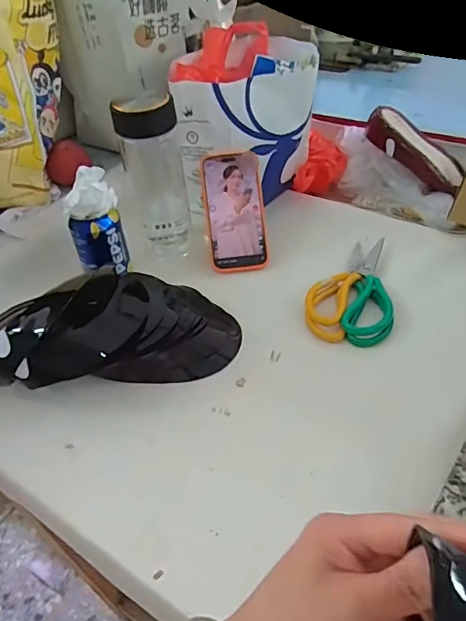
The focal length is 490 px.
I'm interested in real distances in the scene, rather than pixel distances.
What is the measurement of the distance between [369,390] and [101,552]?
1.012ft

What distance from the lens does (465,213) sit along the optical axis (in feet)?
2.23

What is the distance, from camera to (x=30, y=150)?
0.69 meters

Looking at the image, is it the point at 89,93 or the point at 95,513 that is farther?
the point at 89,93

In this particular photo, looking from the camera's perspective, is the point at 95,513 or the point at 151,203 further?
the point at 151,203

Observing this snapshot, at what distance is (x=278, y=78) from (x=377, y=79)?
1.800 ft

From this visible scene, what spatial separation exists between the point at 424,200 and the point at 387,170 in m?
0.08

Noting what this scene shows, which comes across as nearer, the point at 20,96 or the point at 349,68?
the point at 20,96

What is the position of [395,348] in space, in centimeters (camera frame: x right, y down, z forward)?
(18.9, 4.4, 56.5)

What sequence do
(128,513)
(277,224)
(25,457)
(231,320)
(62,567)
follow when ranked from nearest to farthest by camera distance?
(128,513)
(25,457)
(231,320)
(277,224)
(62,567)

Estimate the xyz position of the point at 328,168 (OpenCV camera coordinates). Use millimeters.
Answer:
(162, -241, 827)

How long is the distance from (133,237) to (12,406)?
29.8cm

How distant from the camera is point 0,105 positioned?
2.103ft

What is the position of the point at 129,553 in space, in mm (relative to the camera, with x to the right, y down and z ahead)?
(-88, 208, 414)

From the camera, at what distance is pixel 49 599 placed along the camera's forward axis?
3.409 feet

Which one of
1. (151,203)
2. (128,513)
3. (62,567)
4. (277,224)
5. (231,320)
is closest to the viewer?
(128,513)

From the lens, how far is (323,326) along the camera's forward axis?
580mm

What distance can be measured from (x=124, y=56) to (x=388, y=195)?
0.47 metres

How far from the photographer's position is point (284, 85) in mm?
672

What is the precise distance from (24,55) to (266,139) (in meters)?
0.34

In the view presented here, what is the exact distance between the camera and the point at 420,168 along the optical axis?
78.9 cm

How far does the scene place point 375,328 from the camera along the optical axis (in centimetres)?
57.2

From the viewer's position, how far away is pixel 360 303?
0.60 meters
